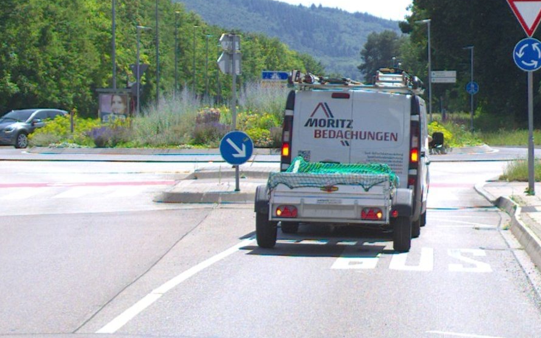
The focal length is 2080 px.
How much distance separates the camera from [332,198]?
23.1 m

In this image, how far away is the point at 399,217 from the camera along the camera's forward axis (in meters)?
23.1

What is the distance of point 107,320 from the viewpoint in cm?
1582

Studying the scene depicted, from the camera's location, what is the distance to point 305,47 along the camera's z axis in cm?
7986

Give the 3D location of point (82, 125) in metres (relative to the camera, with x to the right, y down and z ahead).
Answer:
(-5.82, -1.34, 64.79)

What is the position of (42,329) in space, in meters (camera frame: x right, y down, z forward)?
(-1.65, 1.16, 15.24)

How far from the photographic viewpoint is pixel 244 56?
4641cm

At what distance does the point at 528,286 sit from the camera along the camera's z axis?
2025 cm

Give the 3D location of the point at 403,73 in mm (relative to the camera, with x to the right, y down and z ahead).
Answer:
(1691, -1217, 26521)

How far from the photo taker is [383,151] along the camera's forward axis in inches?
1043

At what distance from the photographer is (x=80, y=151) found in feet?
195

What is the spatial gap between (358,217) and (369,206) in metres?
0.26

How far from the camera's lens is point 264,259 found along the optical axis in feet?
76.3
